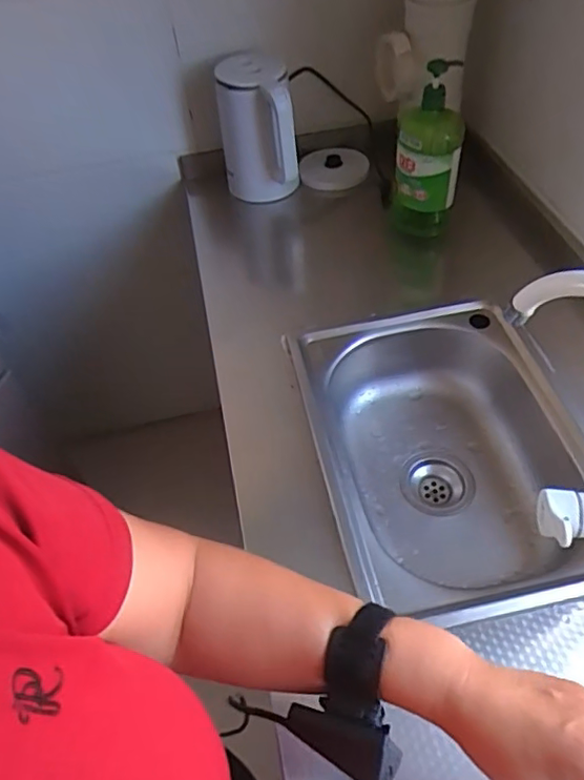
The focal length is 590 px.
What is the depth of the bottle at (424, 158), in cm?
98.3
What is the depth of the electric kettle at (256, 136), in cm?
108.5
